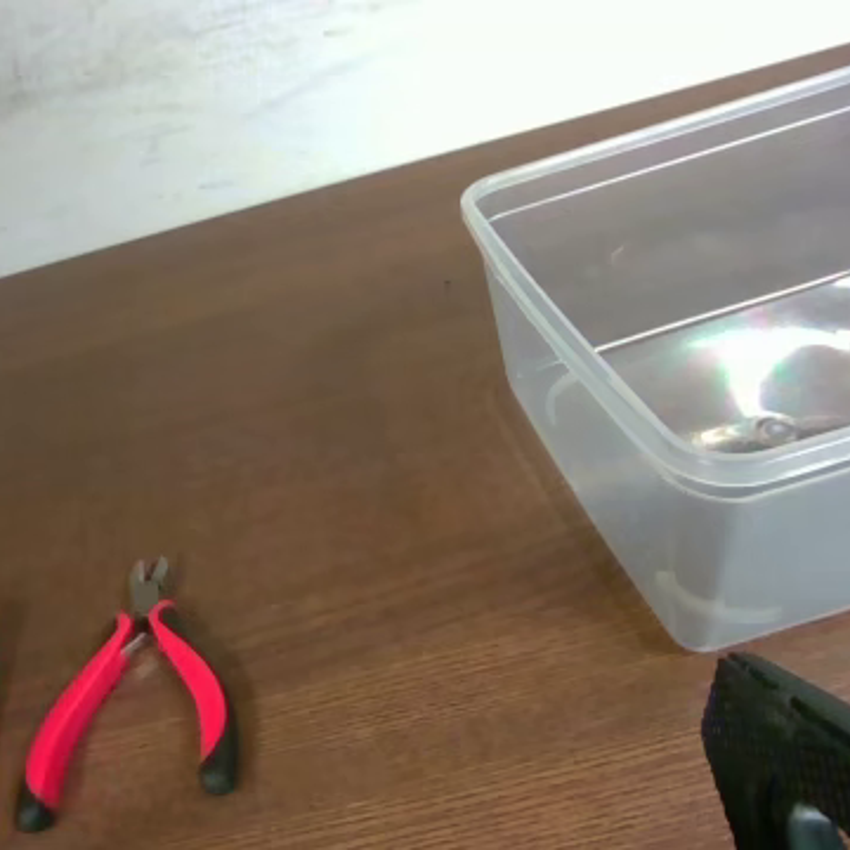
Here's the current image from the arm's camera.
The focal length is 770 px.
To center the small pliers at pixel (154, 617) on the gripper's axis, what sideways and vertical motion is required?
3.0 in to the left / 4.9 in down

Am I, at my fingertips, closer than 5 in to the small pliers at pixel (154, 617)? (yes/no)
no

